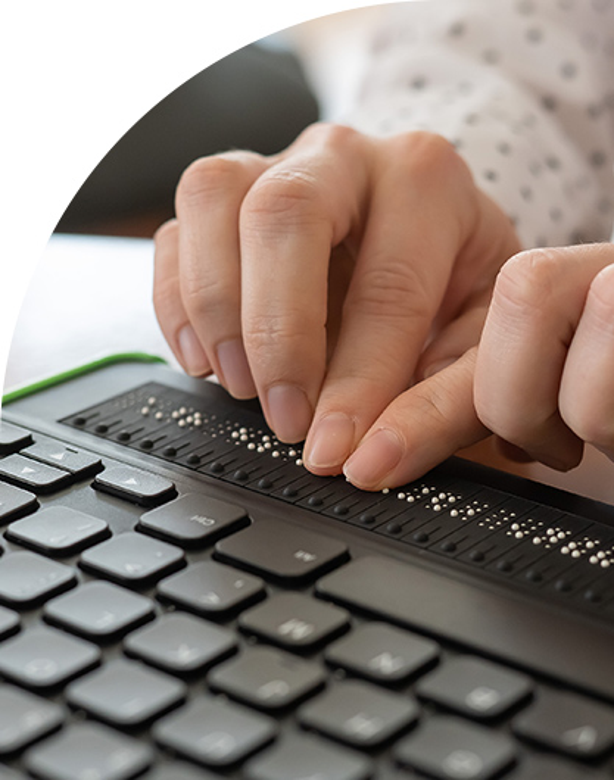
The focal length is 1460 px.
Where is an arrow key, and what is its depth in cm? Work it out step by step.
Location: (136, 486)
Edges: (96, 479), (175, 493)
Apparent size = sqrt((175 - 96)^2 + (493 - 479)^2) = 80 px
Actual size: about 1.7 cm
Depth = focal length * actual size / apparent size = 1460 * 1.7 / 80 = 31.0 cm
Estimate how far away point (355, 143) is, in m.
0.397
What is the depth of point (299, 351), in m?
0.341
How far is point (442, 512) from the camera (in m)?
0.305
